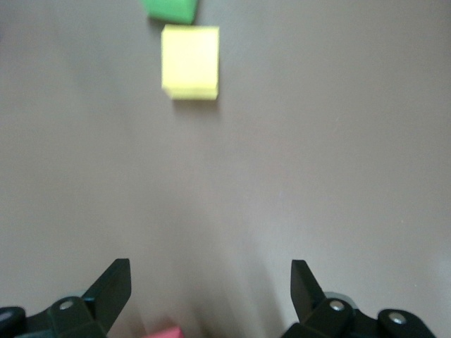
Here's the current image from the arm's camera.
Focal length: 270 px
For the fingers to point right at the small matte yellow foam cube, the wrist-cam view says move up.
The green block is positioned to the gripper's left.
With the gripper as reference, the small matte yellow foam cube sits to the left.
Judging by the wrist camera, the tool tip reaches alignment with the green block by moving up.
